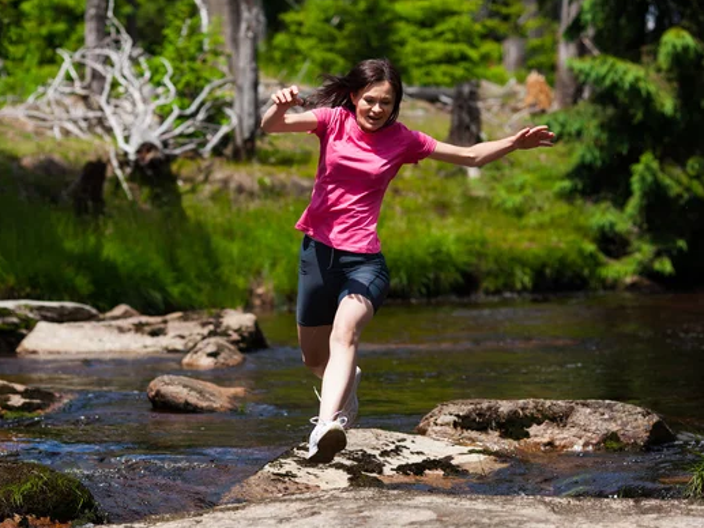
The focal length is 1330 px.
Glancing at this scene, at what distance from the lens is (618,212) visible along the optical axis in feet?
71.1

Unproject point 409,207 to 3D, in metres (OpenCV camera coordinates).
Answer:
(1.01, -1.00, 23.49)

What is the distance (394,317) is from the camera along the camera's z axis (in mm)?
17539

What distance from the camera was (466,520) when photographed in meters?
5.11

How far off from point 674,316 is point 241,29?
1008cm

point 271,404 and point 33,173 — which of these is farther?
point 33,173

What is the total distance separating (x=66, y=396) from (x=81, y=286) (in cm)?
612

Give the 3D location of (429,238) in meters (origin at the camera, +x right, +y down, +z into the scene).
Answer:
(1.22, -0.39, 20.87)

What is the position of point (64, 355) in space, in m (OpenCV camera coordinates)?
(-2.88, 0.92, 13.30)

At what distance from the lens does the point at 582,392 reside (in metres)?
11.0

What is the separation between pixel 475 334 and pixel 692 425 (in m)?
6.31

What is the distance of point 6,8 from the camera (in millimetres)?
32469

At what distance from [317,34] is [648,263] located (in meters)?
9.17

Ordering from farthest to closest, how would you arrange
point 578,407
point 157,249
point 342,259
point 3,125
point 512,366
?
point 3,125, point 157,249, point 512,366, point 578,407, point 342,259

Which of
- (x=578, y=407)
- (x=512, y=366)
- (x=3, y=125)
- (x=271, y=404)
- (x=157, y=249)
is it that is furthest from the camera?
(x=3, y=125)

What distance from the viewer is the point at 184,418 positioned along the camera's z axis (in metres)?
9.55

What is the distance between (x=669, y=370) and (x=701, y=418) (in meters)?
2.76

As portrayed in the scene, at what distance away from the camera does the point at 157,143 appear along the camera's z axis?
21997 mm

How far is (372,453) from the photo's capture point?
7.41 meters

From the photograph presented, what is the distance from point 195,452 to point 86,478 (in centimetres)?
105

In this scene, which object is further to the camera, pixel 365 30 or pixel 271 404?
pixel 365 30

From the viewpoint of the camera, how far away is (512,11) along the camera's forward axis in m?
37.5

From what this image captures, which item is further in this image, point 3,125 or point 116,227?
point 3,125
